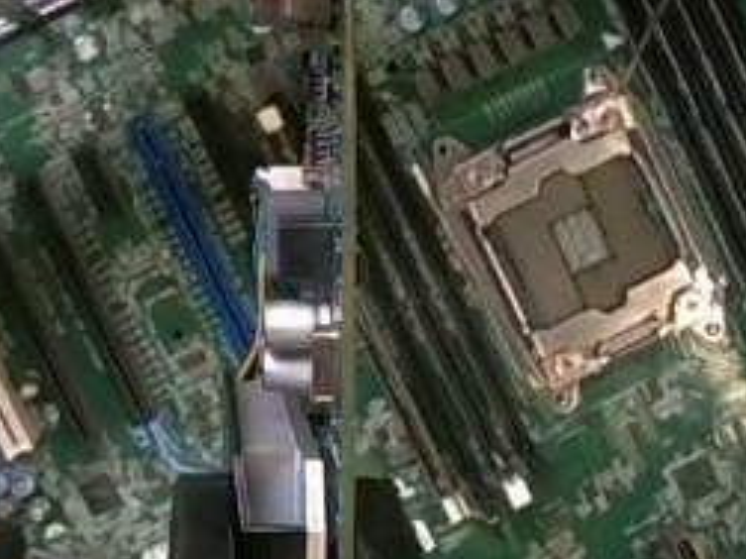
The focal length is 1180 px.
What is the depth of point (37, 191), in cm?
38.2
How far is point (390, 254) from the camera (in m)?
0.390
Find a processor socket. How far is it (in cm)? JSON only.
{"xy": [563, 215], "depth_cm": 38.9}
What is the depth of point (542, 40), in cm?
38.5
